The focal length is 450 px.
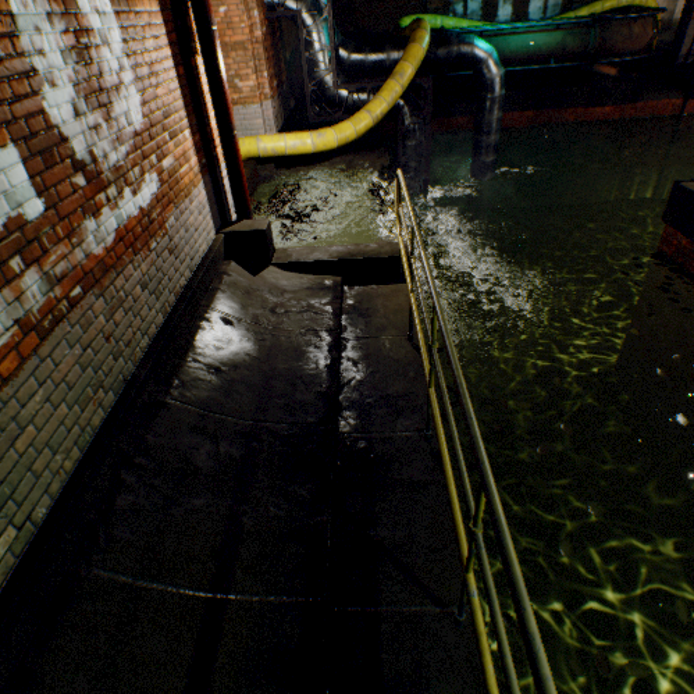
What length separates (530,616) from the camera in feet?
4.45

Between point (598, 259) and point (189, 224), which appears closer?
point (189, 224)

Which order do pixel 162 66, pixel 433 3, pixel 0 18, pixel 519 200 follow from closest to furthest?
pixel 0 18 → pixel 162 66 → pixel 433 3 → pixel 519 200

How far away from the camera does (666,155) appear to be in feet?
53.6

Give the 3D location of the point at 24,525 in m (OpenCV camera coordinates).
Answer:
(-1.62, 0.88, 2.25)

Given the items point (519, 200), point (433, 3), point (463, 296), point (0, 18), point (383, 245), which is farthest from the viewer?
point (519, 200)

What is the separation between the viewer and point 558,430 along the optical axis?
9742mm

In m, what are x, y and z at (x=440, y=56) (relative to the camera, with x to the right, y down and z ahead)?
(2.13, -6.68, 9.79)

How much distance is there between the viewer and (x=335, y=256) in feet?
17.9

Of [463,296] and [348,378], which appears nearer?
[348,378]

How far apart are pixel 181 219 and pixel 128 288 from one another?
1259 mm

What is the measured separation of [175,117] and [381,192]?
15.5 feet

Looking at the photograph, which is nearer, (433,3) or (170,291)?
(170,291)

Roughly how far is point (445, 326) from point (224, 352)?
229 centimetres

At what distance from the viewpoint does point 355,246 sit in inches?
222

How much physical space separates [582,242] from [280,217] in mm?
13287

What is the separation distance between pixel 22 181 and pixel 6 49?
2.14ft

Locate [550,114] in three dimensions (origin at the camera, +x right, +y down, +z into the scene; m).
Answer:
(7.18, -8.28, 15.41)

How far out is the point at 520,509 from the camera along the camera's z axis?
857 centimetres

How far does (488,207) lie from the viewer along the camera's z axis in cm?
1223

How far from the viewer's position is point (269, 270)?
5.34 metres

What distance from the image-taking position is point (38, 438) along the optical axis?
92.2 inches

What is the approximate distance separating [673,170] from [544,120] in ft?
18.1
